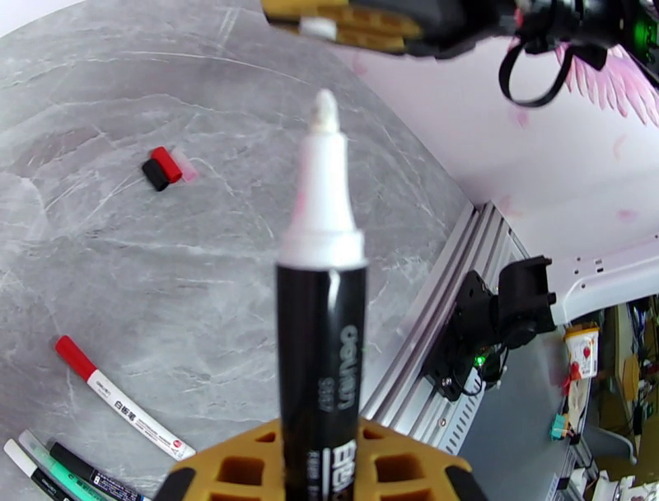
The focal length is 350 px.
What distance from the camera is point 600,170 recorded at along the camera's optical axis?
462mm

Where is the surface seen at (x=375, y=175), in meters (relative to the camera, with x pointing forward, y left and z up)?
(0.464, -0.072, 0.116)

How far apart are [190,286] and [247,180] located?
13.3 cm

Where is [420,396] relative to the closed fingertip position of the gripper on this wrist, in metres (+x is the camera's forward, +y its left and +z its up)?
(0.274, -0.110, -0.108)

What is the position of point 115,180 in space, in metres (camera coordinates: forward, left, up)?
(0.279, 0.198, 0.076)

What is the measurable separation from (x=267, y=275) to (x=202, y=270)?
6.3cm

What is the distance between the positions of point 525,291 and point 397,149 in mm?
303

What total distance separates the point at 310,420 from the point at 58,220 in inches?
12.07

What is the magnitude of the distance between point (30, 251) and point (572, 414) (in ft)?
2.966

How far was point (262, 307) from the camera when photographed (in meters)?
0.313

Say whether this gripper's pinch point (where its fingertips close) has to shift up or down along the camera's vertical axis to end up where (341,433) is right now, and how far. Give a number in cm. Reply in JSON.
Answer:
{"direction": "up", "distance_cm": 2.0}

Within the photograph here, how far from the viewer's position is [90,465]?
7.14 inches

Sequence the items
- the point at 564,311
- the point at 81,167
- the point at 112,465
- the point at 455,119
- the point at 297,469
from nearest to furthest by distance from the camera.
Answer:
the point at 297,469 → the point at 112,465 → the point at 81,167 → the point at 564,311 → the point at 455,119

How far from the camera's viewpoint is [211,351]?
0.274 m

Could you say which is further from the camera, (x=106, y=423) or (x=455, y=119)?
(x=455, y=119)

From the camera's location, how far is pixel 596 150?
1.462ft

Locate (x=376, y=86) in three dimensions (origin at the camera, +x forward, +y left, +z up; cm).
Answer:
(57.4, -9.8, 32.1)

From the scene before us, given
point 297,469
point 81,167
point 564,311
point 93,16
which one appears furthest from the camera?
point 93,16

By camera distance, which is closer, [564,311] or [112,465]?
[112,465]

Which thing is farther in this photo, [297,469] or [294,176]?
[294,176]

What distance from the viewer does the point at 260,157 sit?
1.235 feet

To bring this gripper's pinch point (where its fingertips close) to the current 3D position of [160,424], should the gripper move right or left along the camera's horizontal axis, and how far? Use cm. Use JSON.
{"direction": "left", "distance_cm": 13.1}

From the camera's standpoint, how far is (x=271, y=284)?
1.071 ft

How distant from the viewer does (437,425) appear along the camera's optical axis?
35.8cm

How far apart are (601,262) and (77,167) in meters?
0.540

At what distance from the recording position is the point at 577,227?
0.557 m

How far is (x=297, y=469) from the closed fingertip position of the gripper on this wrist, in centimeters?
4.0
